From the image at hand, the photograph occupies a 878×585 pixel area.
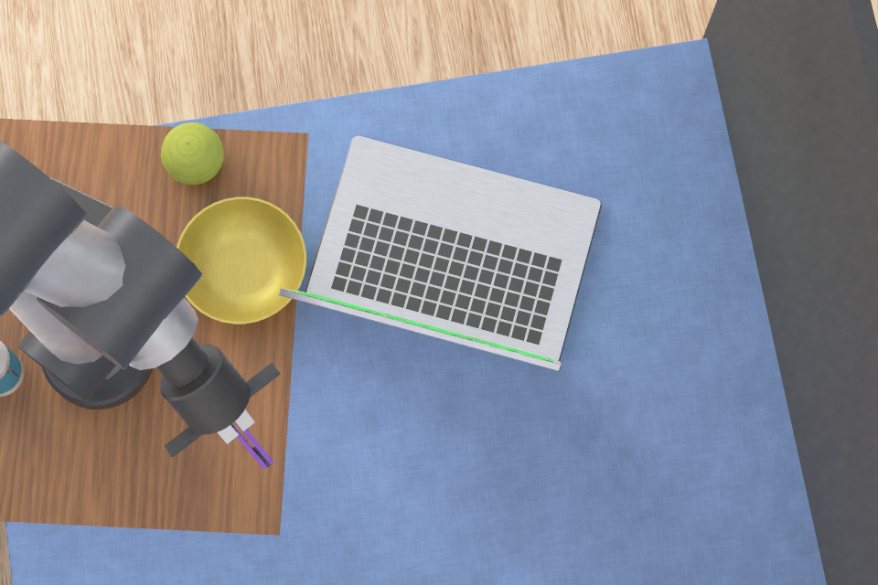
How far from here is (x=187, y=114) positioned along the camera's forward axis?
2.85 meters

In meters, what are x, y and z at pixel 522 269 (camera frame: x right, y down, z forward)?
(0.103, -0.029, 2.154)

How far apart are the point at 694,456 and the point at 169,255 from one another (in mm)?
808

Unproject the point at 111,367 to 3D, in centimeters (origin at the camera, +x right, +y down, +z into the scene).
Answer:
(-37.7, 8.7, 202.2)

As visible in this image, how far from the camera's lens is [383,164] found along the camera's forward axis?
218.8cm

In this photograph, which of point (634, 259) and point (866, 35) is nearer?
point (866, 35)

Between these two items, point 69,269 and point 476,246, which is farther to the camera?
point 476,246

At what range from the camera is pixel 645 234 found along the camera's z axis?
217.9 centimetres

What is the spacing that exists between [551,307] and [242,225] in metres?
0.39

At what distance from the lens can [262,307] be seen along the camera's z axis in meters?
2.14

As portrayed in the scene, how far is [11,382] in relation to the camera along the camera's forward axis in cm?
209.8

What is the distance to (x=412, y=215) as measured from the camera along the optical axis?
217.2cm

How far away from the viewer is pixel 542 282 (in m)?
2.15

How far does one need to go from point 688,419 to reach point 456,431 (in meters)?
0.28

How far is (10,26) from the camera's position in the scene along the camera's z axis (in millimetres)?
2890

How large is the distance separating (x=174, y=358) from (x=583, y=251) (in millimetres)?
687

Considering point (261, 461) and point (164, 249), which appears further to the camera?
point (261, 461)
